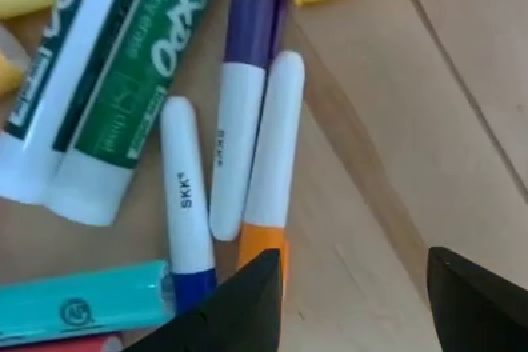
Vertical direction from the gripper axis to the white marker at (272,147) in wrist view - Up.
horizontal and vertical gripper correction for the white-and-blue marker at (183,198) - Left: 5 cm / up: 1 cm.
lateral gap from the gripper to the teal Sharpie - Left: 9 cm.
